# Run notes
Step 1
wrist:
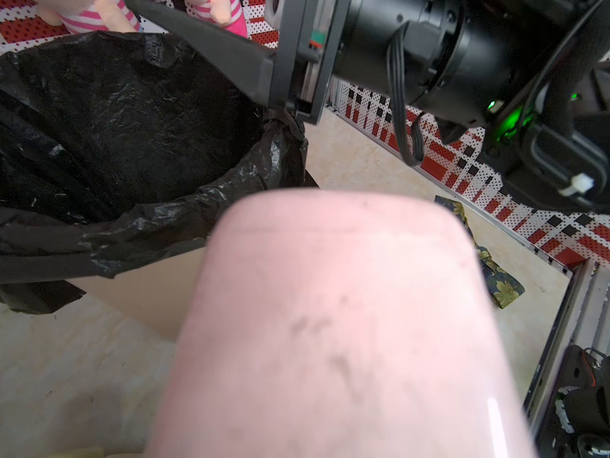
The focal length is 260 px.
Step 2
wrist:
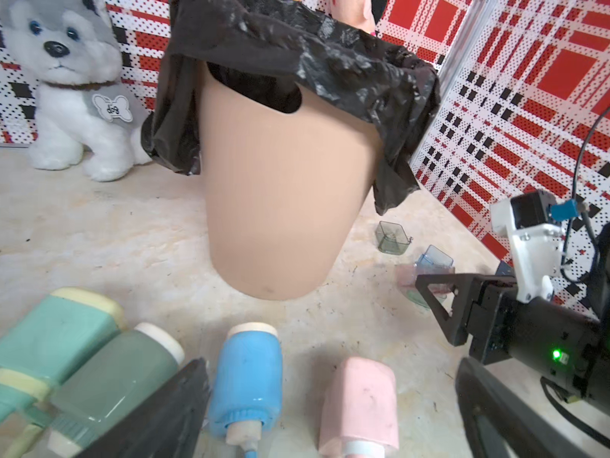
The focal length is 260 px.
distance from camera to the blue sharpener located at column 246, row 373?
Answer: about 21.7 cm
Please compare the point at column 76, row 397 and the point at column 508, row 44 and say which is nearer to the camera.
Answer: the point at column 76, row 397
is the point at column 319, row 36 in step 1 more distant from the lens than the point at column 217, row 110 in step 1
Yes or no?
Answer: no
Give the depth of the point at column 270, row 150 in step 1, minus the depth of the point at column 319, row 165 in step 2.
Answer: -3.5 cm
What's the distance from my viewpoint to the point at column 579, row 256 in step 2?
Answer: about 47.7 cm
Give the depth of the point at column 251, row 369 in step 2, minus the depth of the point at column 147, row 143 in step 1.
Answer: -10.0 cm
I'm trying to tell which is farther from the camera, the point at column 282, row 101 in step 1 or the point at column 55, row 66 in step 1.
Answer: the point at column 55, row 66 in step 1
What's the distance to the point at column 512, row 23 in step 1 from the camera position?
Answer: about 11.2 cm
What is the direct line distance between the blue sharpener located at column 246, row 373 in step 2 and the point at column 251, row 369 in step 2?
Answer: about 0.5 cm
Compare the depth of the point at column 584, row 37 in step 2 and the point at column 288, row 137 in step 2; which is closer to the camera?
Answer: the point at column 288, row 137 in step 2
